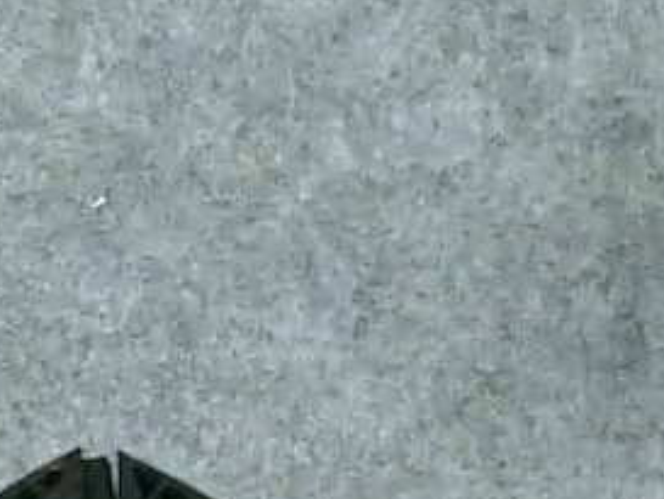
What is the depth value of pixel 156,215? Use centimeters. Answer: around 23.7 centimeters
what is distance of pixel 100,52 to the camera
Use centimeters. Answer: around 23.6 centimeters
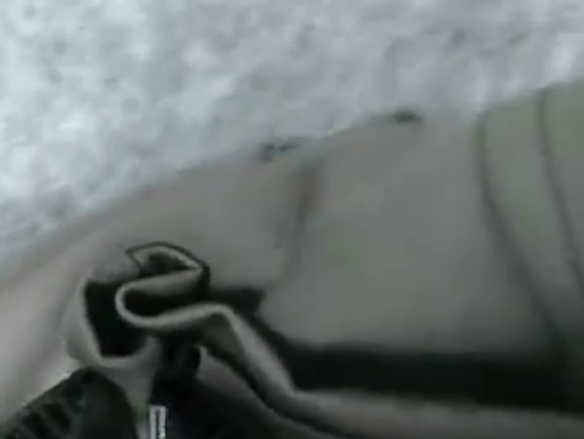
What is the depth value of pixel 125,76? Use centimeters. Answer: around 11.8 centimeters
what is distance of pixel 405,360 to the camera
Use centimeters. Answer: around 12.7 centimeters
